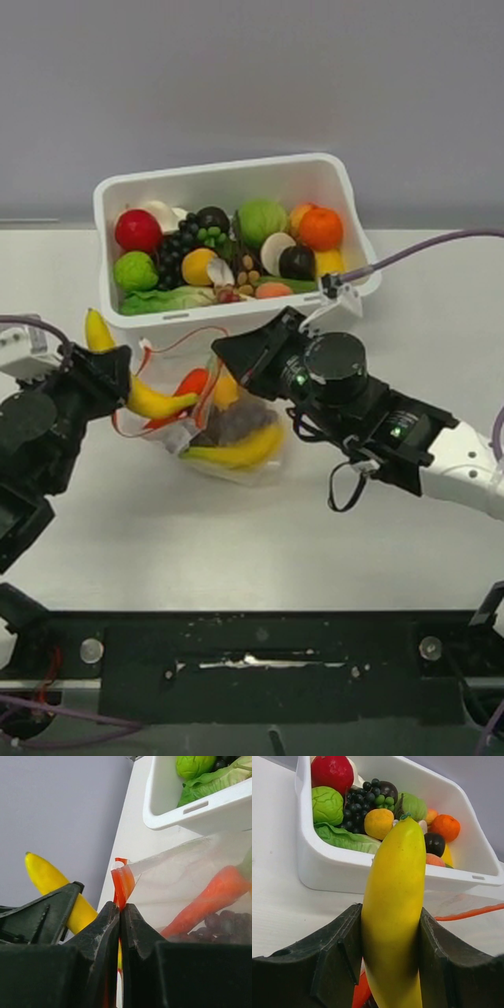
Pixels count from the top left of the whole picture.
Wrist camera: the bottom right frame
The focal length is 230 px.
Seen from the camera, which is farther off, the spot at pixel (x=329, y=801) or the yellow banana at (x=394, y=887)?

The spot at pixel (x=329, y=801) is farther.

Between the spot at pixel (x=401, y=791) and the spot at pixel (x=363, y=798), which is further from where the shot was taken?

The spot at pixel (x=401, y=791), it's more distant.

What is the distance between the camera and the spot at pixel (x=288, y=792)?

19.6 inches.

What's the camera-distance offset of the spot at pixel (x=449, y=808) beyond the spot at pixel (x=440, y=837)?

It's 3.3 inches deeper.

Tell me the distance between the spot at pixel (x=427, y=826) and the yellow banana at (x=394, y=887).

Just about 21.3 inches.

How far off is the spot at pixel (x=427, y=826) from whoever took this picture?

I'd say 23.9 inches.

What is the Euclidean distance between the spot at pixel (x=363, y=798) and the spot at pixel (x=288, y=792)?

approx 6.4 inches

